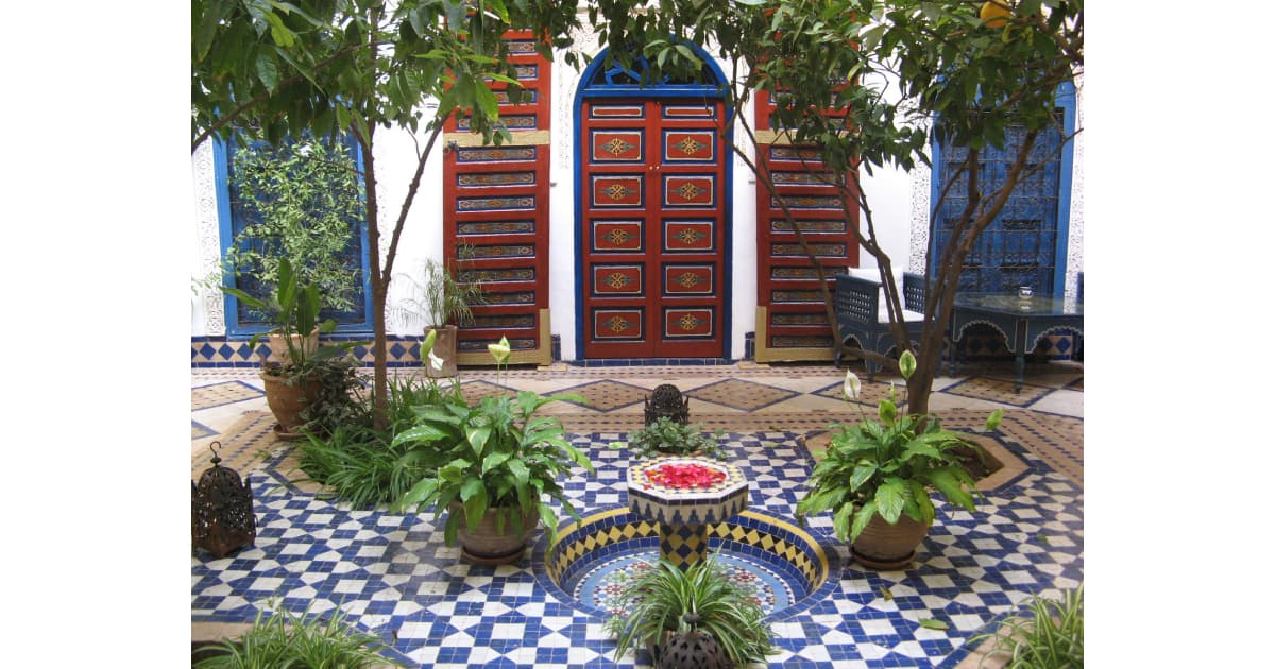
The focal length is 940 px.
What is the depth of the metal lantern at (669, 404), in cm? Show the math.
Edge pixels: (643, 403), (688, 403)
True size ≈ 26.1 cm
Apparent size = 688 − 643 = 45 px
Distance = focal length × true size ÷ apparent size = 940 × 26.1 ÷ 45 = 545.2 cm
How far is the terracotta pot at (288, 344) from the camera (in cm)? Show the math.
Edge pixels: (267, 347), (319, 341)
True size ≈ 37.4 cm
Apparent size = √((319 − 267)² + (347 − 341)²) = 52 px
Distance = focal length × true size ÷ apparent size = 940 × 37.4 ÷ 52 = 676.1 cm
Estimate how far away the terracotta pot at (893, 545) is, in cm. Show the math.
Edge pixels: (850, 544), (921, 544)
True size ≈ 27.0 cm
Apparent size = 921 − 850 = 71 px
Distance = focal length × true size ÷ apparent size = 940 × 27.0 ÷ 71 = 357.5 cm
